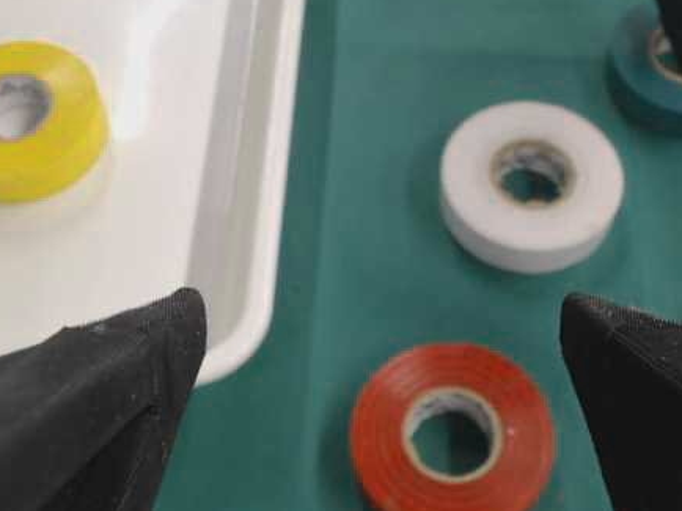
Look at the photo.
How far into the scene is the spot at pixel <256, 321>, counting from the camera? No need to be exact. 357 millimetres
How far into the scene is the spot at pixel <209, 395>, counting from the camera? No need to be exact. 389 millimetres
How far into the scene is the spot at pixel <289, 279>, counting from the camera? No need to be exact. 414 millimetres
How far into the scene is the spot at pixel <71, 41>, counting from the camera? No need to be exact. 478 millimetres
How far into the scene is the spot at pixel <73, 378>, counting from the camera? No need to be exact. 115 millimetres
